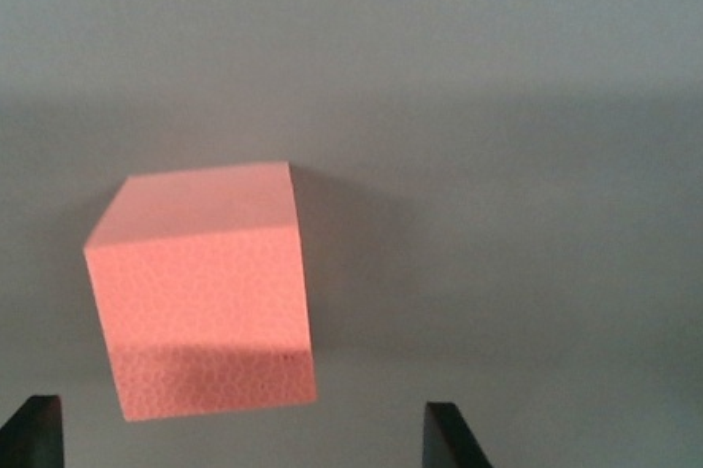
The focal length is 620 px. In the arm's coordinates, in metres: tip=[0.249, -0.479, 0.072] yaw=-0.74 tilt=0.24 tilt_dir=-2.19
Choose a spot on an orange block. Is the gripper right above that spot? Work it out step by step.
Orange block: at (203, 286)
Where the gripper would land: (245, 395)
Gap right in the picture ≈ -0.010 m
Gap up in the picture ≈ 0.034 m
Picture right, in the arm's axes = (cos(yaw), sin(yaw)) = (cos(-0.74), sin(-0.74)) = (0.738, -0.674)
Picture up, in the arm's axes = (-sin(yaw), cos(yaw)) = (0.674, 0.738)
Move = gap right · picture right + gap up · picture up = -0.010 · (0.738, -0.674) + 0.034 · (0.674, 0.738) = (0.016, 0.032) m
New position = tip + move = (0.249, -0.479) + (0.016, 0.032) = (0.265, -0.447) m
Distance to move = √(0.016² + 0.032²) = 0.036 m
Lined up (within 0.02 m)? 0.036 ≥ 0.02, so no
